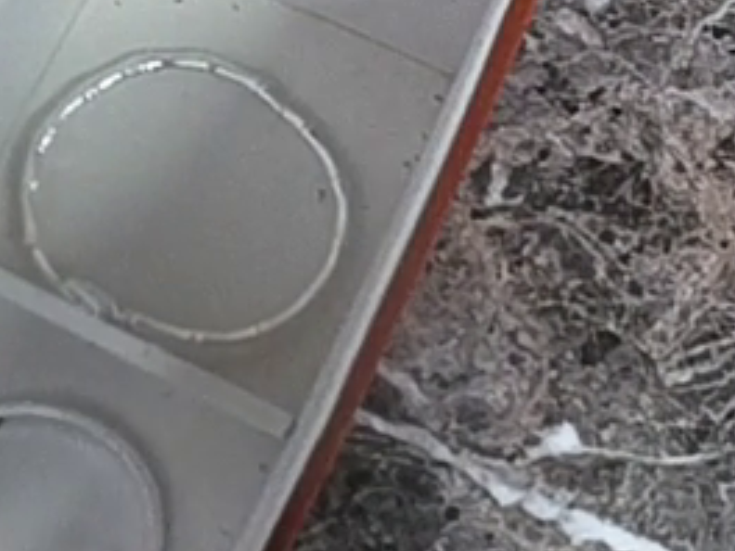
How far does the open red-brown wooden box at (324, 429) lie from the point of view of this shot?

About 5.4 inches.

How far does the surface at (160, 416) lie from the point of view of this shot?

About 7.4 inches.

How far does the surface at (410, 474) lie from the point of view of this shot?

About 7.6 inches.

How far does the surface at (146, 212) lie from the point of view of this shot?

About 7.7 inches.

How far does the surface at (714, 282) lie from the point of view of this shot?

About 8.1 inches.

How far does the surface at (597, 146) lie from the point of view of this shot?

About 8.2 inches.

